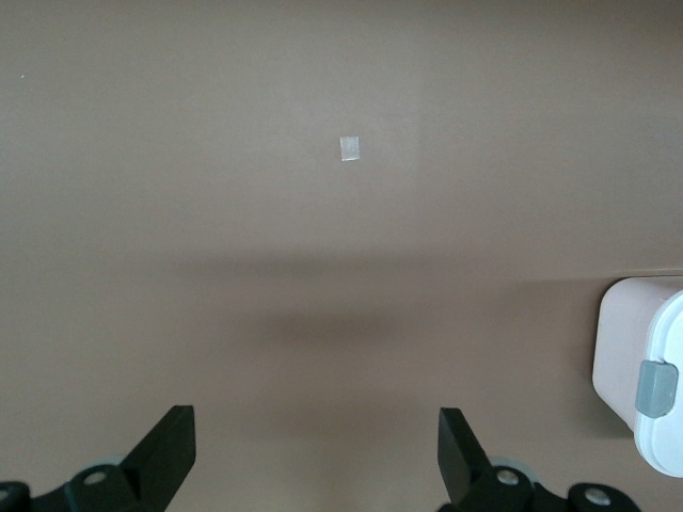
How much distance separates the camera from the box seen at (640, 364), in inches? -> about 18.9 in
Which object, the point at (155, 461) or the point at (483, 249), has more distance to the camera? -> the point at (483, 249)
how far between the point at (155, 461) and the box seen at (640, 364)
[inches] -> about 21.4 in
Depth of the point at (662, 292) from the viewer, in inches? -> about 18.5 in
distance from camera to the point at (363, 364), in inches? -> about 23.6 in
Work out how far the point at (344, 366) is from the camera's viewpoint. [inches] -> about 23.6 in
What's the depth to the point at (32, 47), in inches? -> about 19.8 in
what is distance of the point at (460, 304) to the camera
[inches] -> about 23.0 in
